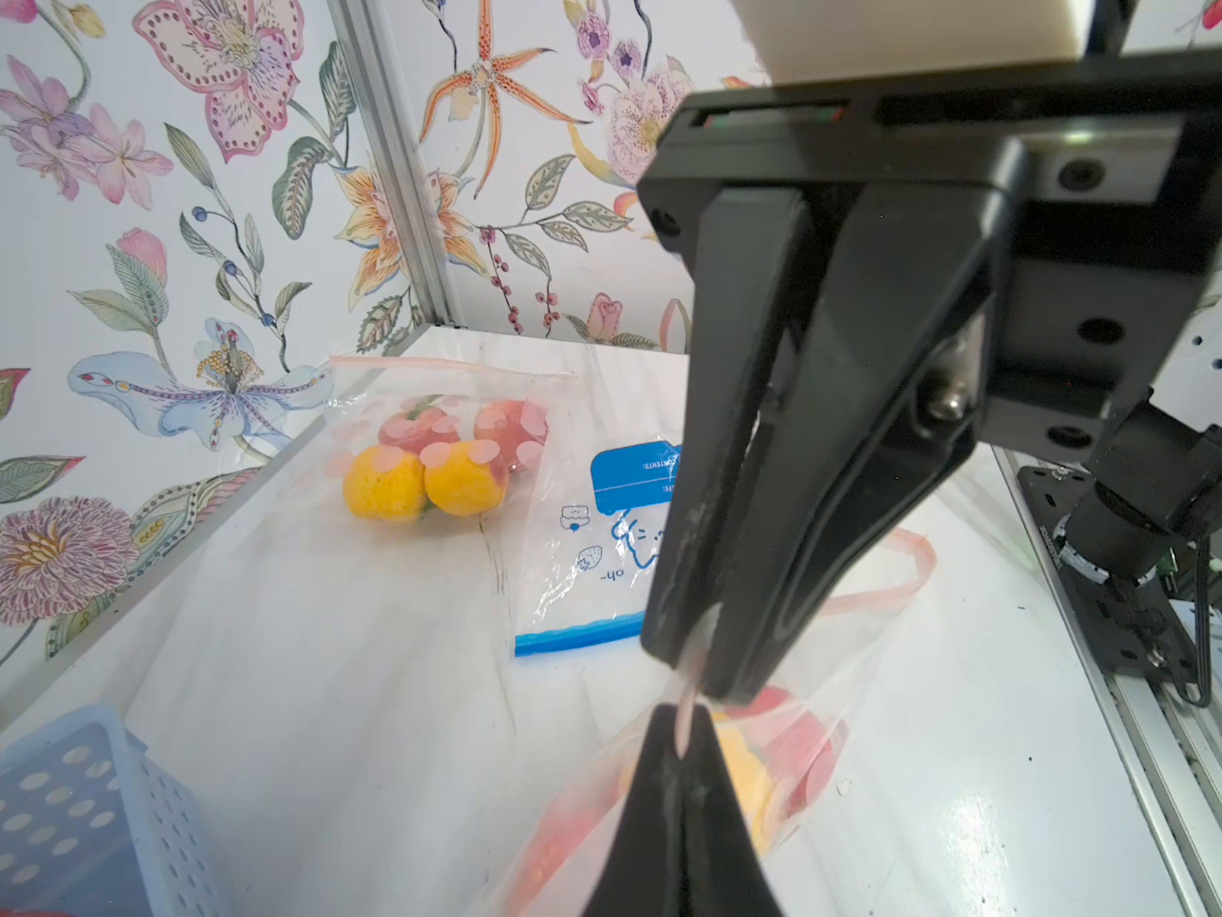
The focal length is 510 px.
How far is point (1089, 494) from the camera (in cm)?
39.2
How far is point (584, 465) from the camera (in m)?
0.507
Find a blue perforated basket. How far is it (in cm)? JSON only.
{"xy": [78, 835], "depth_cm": 26.7}
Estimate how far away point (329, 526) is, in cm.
44.5
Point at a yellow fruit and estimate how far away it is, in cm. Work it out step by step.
Position in the image: (383, 479)
Edges: (384, 445), (384, 519)
Apparent size = 519 - 445 = 74 px
Actual size: about 5.6 cm
Depth = focal length * actual size / apparent size = 510 * 5.6 / 74 = 38.6 cm
